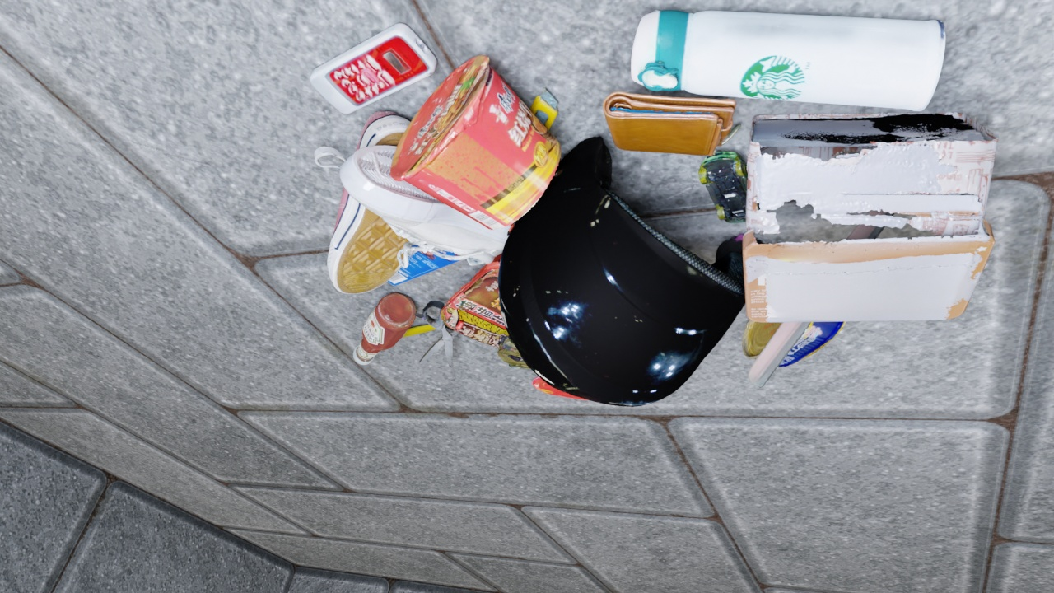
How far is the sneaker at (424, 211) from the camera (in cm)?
78.8
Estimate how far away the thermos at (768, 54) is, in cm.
59.2
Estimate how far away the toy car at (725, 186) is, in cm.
74.5
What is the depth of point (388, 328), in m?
1.12
